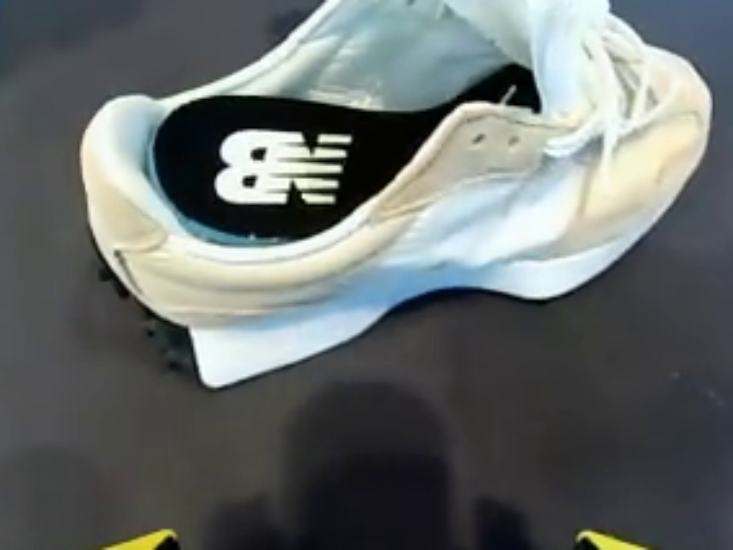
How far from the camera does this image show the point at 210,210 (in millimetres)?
161

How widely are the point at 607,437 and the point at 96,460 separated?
231 mm

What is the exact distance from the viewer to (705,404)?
0.723ft

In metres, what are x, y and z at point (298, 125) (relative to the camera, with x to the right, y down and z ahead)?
(-0.025, -0.054, 0.192)

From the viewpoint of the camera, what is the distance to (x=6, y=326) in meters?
0.244

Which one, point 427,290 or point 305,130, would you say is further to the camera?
point 427,290

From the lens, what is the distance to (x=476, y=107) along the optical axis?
5.64 inches

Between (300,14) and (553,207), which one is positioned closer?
(553,207)

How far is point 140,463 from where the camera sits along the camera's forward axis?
0.709 ft

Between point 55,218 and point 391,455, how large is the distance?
0.722 ft

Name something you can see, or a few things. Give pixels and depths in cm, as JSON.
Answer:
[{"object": "seated insole", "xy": [269, 169], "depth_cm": 17.9}]

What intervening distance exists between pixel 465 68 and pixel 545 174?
0.059 metres

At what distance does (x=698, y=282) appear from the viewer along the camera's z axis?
0.806ft

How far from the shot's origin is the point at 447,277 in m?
0.223

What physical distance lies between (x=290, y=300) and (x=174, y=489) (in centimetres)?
10.5

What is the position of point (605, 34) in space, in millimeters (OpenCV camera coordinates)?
(92, -97, 187)

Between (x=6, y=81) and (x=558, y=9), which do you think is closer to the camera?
(x=558, y=9)

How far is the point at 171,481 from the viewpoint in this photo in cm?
21.3
